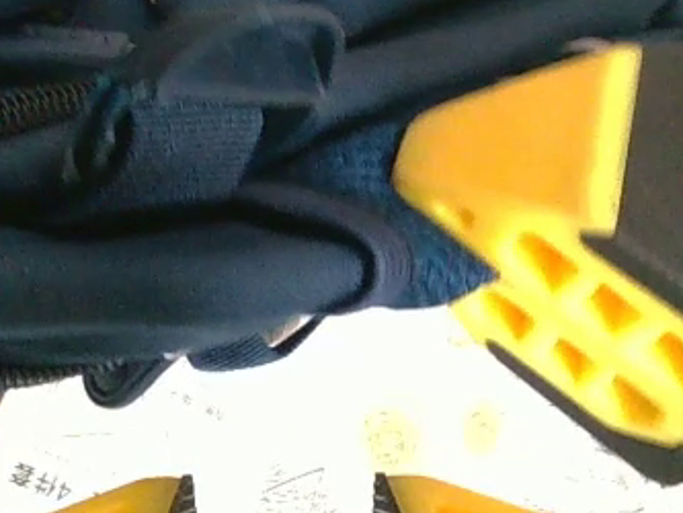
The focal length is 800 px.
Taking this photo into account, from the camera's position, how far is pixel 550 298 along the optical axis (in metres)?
0.125

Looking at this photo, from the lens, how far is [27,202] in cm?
10.3

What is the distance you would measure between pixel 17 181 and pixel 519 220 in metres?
0.070

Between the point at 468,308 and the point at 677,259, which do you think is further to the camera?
the point at 468,308

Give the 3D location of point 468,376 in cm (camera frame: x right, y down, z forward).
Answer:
(4.6, 4.3, 29.8)

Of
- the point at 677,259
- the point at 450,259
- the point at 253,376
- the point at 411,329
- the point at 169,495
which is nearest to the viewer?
the point at 169,495

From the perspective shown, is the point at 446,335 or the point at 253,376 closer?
the point at 253,376

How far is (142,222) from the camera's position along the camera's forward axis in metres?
0.114

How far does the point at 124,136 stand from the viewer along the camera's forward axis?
0.338 feet

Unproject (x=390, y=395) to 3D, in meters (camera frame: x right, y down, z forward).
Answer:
(0.016, 0.047, 0.275)

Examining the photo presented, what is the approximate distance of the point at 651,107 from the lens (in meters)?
0.118

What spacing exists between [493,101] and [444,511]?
0.237 ft

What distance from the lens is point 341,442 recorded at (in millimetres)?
259

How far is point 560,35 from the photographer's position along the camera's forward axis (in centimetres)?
18.2

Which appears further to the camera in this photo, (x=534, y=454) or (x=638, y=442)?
(x=534, y=454)

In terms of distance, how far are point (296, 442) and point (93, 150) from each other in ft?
0.533

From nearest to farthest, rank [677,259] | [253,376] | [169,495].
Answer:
1. [169,495]
2. [677,259]
3. [253,376]

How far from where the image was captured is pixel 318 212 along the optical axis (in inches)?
4.88

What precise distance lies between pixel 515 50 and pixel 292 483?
14.4 cm

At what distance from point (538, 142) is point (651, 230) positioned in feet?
0.070

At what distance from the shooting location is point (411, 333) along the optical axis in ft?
0.939

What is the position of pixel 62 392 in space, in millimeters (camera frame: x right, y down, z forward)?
(-72, 35, 201)

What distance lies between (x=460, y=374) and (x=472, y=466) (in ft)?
0.106
